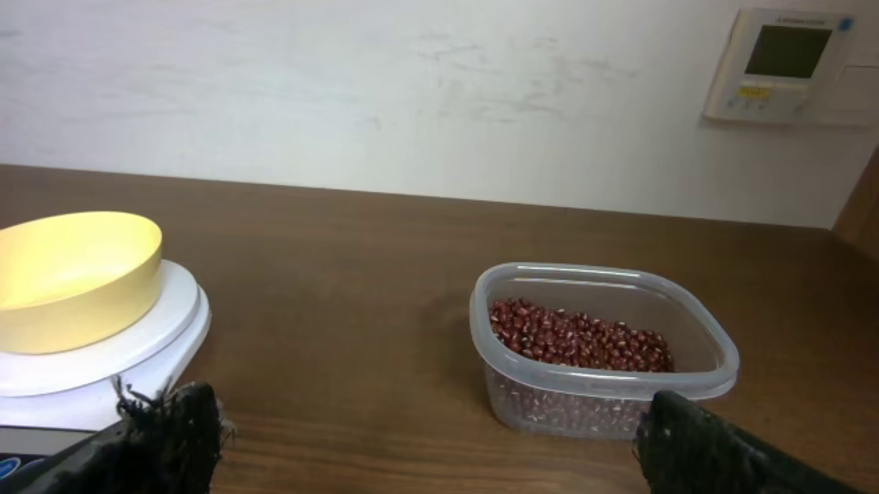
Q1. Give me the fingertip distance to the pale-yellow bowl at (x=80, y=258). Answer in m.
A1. Approximately 0.356 m.

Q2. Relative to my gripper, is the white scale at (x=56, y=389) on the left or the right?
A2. Left.

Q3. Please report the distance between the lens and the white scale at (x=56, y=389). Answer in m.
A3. Approximately 0.262 m.

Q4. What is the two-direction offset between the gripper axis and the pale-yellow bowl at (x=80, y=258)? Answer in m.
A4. Left: 0.268 m, then down: 0.075 m.

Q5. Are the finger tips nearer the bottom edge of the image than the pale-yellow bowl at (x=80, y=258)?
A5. Yes.

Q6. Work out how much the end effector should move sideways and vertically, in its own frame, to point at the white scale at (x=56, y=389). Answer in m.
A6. Left: 0.225 m, then down: 0.115 m.

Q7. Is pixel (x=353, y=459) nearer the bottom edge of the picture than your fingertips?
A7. Yes.

